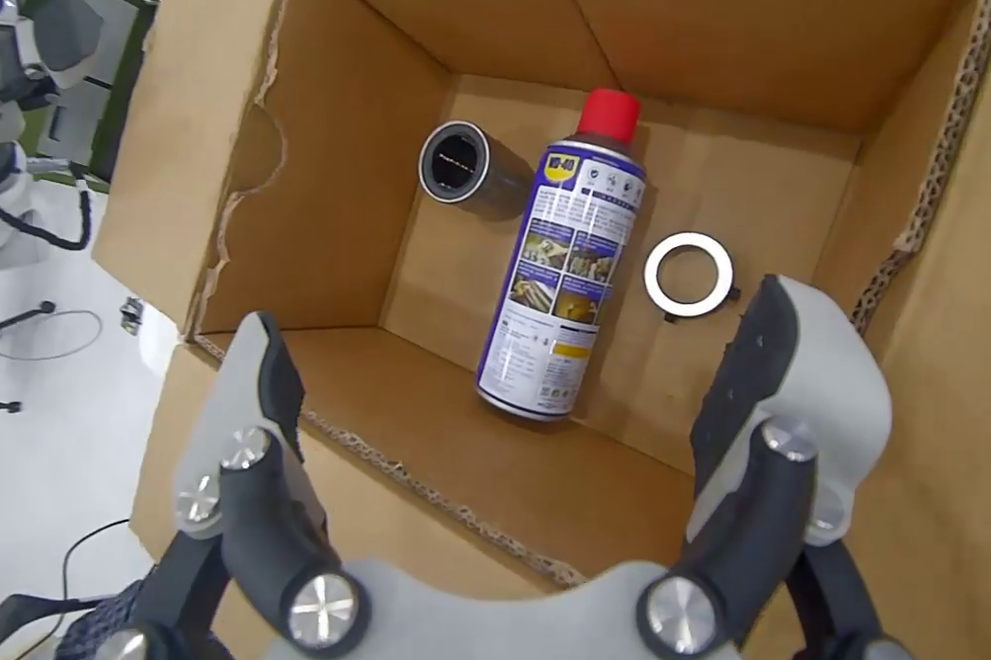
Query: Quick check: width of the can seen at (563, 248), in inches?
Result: roughly 2.3 in
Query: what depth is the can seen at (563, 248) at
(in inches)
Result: roughly 10.5 in
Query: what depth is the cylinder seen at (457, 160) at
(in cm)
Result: roughly 30.2 cm
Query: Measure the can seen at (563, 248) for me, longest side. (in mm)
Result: roughly 200 mm
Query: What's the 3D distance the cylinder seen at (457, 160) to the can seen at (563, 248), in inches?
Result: roughly 3.7 in
